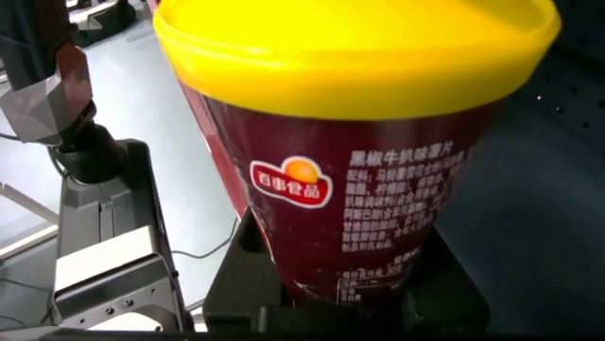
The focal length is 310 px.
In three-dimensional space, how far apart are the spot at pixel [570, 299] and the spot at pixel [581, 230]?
Approx. 6.2 centimetres

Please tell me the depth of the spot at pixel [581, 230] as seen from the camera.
Approx. 24.2 centimetres

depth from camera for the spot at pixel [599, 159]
Approx. 27.0 centimetres

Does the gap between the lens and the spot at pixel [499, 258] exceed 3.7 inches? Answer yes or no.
Yes

